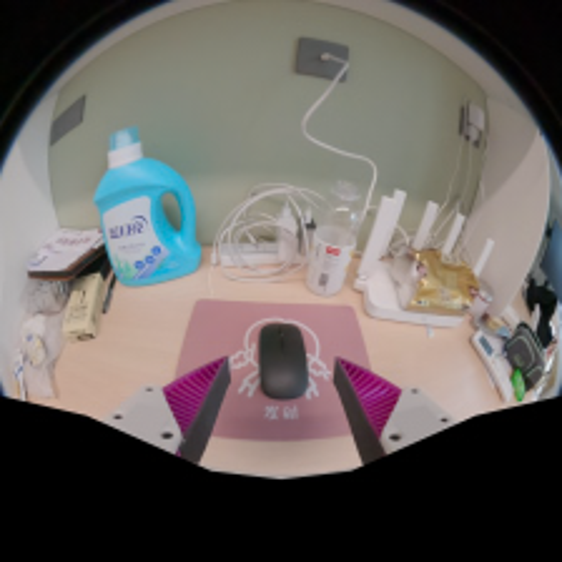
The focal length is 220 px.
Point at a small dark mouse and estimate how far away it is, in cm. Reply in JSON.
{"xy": [284, 370], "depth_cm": 23.6}
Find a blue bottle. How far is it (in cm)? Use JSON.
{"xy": [144, 249], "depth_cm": 30.6}
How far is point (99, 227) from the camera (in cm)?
38.7
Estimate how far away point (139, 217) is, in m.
0.272
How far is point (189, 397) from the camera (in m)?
0.098
